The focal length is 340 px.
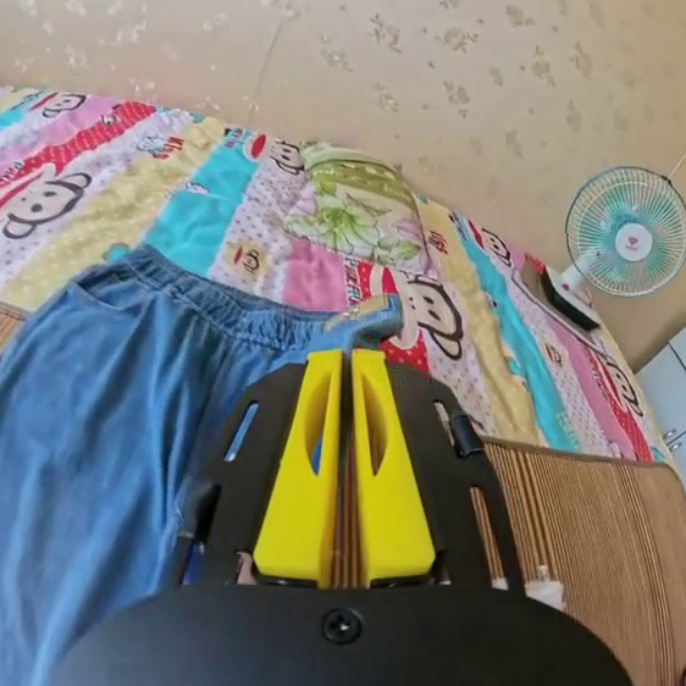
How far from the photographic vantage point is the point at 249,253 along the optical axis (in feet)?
1.554

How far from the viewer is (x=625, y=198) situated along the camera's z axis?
2.059 ft

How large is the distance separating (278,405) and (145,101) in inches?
40.79

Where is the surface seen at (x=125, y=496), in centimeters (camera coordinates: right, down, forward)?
(-15.6, 10.8, 20.0)

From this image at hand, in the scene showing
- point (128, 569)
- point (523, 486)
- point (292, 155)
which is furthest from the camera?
point (292, 155)

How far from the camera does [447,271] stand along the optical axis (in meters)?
0.669

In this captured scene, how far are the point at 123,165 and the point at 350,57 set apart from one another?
22.81 inches

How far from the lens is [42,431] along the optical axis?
197 millimetres

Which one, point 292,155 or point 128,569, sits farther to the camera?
point 292,155

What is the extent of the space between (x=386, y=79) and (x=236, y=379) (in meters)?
0.817

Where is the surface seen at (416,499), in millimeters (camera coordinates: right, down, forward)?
(16, 34, 69)

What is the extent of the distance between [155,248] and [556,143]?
40.47 inches

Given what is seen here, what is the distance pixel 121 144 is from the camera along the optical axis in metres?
0.524

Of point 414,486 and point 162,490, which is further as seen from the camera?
point 162,490

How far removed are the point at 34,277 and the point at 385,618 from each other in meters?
0.437

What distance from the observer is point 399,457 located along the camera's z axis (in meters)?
0.079

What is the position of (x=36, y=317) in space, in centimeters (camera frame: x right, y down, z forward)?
(-29.4, -2.9, 24.9)

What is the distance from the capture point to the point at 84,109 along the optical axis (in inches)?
22.85

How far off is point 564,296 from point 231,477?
1019 mm

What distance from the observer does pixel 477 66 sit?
66.2 centimetres

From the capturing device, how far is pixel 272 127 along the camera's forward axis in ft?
2.585

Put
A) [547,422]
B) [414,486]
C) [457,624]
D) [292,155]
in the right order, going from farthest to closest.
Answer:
1. [292,155]
2. [547,422]
3. [414,486]
4. [457,624]
